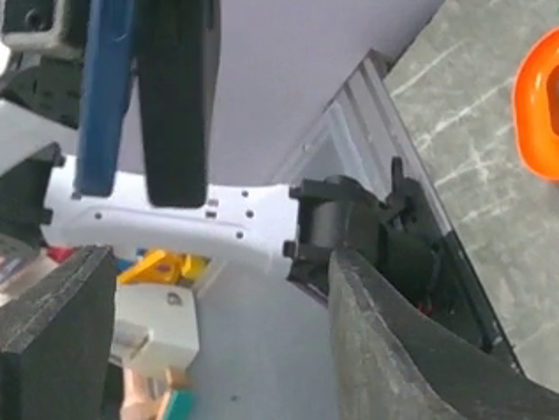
Of the spot at x=283, y=157 and the spot at x=406, y=311, the camera is closer to the spot at x=406, y=311.
Relative to the camera, the spot at x=533, y=173 sits at a depth of sixty-two centimetres.
From the viewpoint of this photo, the spot at x=74, y=394 is twelve centimetres away.
Depth comparison of the spot at x=268, y=360 and the spot at x=200, y=279: the farther is the spot at x=200, y=279.
The picture puts the spot at x=311, y=304 at a depth of eighty-three centimetres.
